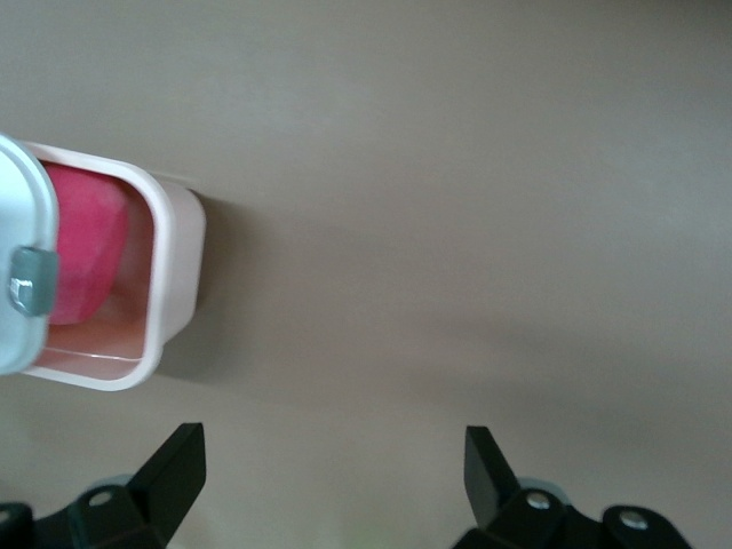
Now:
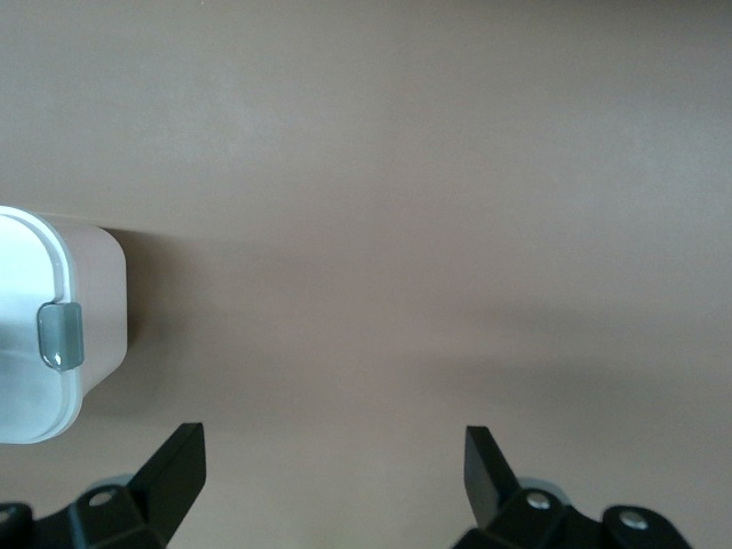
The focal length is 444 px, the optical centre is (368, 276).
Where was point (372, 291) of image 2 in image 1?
[447, 282]
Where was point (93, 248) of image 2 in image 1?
[182, 206]
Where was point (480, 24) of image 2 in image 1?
[598, 24]
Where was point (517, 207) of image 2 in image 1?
[607, 215]
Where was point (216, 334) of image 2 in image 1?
[283, 307]
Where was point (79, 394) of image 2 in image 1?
[159, 349]
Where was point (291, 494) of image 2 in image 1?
[335, 475]
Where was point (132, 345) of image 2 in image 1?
[199, 309]
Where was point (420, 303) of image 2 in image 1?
[493, 300]
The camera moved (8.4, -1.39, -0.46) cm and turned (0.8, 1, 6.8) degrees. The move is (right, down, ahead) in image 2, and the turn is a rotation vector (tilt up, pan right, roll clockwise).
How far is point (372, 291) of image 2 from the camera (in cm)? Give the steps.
In image 1: (447, 282)
Lens distortion: small
Corrected for the turn = (447, 282) rotated by (-0.8, -1, -6.8) degrees = (440, 279)
Disparity in x = 440 - 372 = 68 px
Pixels from centre = 440 - 368 = 72 px
Depth = (focal length * move right - pixels from centre * move ahead) / disparity = (444 * 8.4 - 72 * (-0.46)) / 68 = (3729.6 - (-33.12)) / 68 = 3762.72 / 68 = 55.3 cm
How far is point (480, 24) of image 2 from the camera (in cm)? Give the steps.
In image 1: (598, 24)
Lens distortion: small
Corrected for the turn = (598, 24) rotated by (-0.8, -1, -6.8) degrees = (556, 10)
Disparity in x = 556 - 480 = 76 px
Pixels from centre = 556 - 368 = 188 px
Depth = (focal length * move right - pixels from centre * move ahead) / disparity = (444 * 8.4 - 188 * (-0.46)) / 76 = (3729.6 - (-86.48)) / 76 = 3816.08 / 76 = 50.2 cm
